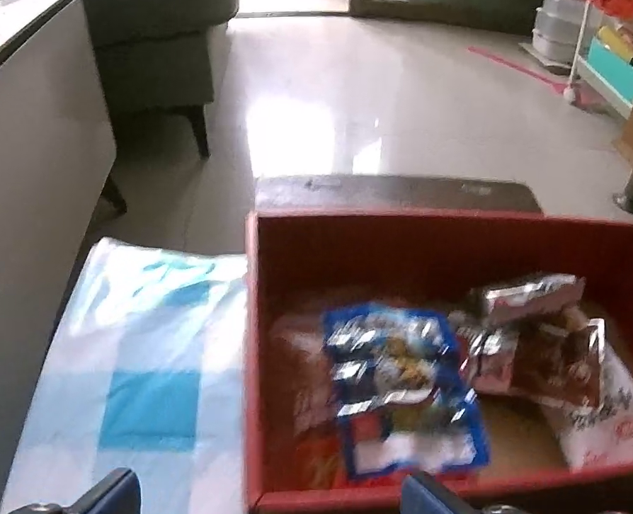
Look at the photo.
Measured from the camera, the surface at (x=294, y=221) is 31 cm away.
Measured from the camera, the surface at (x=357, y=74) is 131 cm away.
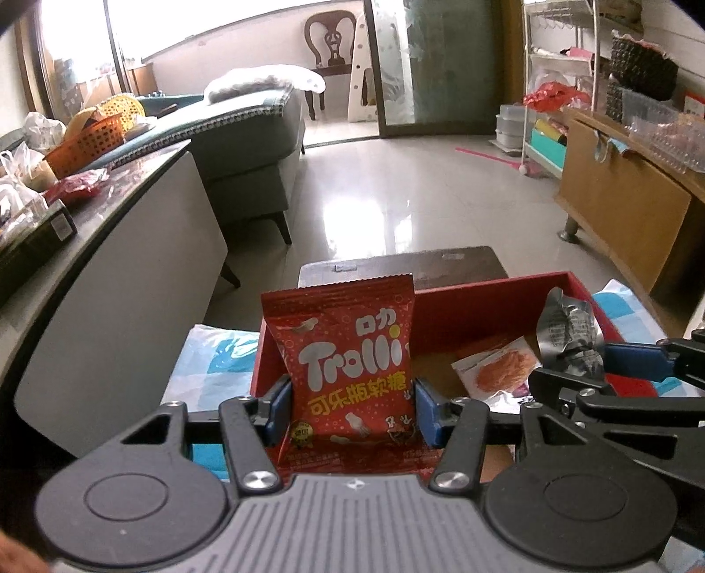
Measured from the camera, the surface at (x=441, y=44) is 125 cm away.
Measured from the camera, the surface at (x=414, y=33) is 122 cm away.
